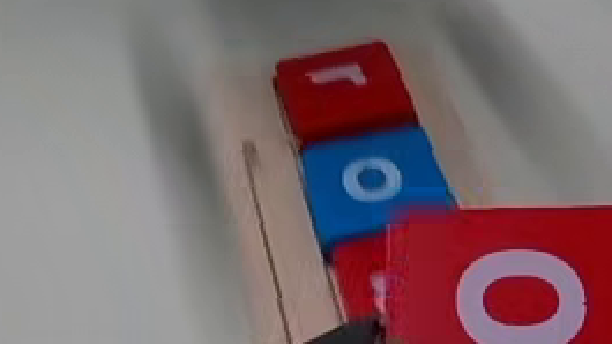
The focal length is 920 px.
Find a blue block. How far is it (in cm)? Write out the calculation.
Location: (366, 178)
Edges: (309, 203), (432, 156)
Size in the image = sqrt((432 - 309)^2 + (203 - 156)^2) = 132 px
Physical size: about 3.1 cm
Distance = focal length * physical size / size in the image = 920 * 3.1 / 132 = 21.6 cm
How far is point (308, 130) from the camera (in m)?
0.223
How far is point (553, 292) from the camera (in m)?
0.099
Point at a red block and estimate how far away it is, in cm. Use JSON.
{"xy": [525, 317], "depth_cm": 9.8}
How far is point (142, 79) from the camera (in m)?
0.255
